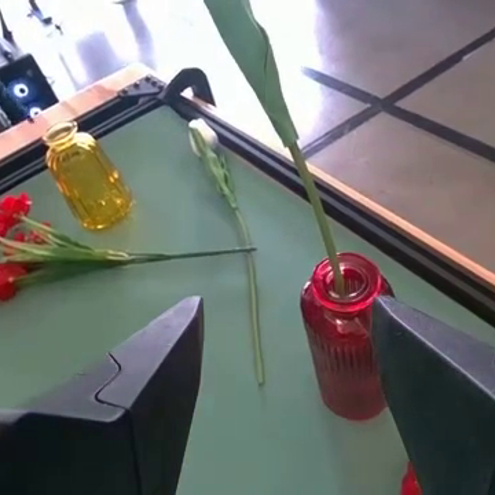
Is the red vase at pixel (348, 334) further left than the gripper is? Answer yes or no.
No
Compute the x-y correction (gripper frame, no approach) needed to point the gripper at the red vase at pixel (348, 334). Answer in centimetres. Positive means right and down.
[3.6, 6.7]
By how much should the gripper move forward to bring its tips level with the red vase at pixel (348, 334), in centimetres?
10.0
